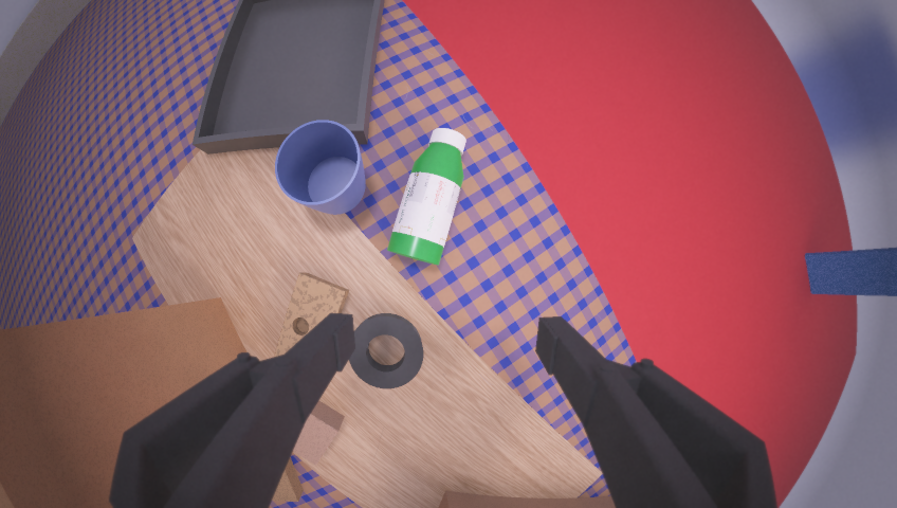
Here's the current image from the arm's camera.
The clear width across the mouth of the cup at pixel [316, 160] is 5.9 cm.
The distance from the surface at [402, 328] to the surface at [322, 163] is 15.9 cm.
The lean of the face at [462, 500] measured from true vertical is 0 deg.
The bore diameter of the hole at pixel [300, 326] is 1.5 cm.
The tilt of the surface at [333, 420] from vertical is 1 deg.
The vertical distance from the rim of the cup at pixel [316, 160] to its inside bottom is 6.3 cm.
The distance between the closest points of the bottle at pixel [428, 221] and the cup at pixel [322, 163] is 3.4 cm.
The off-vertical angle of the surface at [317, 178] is 90 deg.
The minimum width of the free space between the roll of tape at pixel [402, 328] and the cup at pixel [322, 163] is 9.0 cm.
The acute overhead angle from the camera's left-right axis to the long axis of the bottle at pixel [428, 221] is 74 deg.
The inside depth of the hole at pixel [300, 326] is 1.2 cm.
